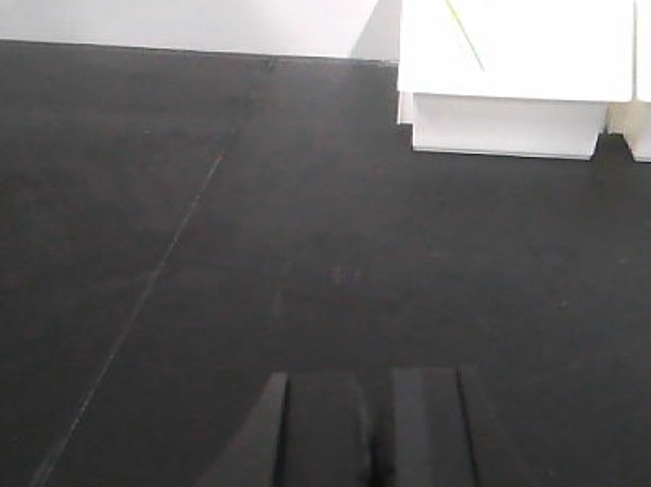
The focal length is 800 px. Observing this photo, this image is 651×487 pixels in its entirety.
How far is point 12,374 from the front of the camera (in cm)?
36.3

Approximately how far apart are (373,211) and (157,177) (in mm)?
147

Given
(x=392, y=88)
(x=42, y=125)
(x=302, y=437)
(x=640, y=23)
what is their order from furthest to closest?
1. (x=392, y=88)
2. (x=42, y=125)
3. (x=640, y=23)
4. (x=302, y=437)

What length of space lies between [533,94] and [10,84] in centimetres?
42.6

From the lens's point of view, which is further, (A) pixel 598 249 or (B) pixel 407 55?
(B) pixel 407 55

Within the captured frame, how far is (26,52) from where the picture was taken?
0.750 meters

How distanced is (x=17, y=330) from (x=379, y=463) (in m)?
0.334

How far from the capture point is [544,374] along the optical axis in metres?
0.361

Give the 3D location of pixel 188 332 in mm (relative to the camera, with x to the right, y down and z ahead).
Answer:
(-65, 43, 388)

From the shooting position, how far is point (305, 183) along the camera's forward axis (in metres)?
0.525

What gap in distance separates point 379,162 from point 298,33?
0.255 meters

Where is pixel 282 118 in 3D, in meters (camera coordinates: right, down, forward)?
(-0.033, -0.097, 0.621)

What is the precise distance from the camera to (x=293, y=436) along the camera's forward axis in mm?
99

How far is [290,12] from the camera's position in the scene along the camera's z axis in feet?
2.443

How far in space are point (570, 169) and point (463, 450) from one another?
1.583 feet

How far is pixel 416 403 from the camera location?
10.1 centimetres

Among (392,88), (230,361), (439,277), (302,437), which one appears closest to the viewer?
(302,437)

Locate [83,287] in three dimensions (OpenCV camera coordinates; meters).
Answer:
(-0.124, 0.022, 0.421)

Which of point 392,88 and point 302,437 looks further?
point 392,88

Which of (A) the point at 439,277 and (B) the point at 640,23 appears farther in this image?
(B) the point at 640,23

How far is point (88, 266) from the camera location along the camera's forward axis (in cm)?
43.8

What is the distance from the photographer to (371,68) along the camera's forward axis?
2.382 ft

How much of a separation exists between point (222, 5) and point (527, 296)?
0.465 metres
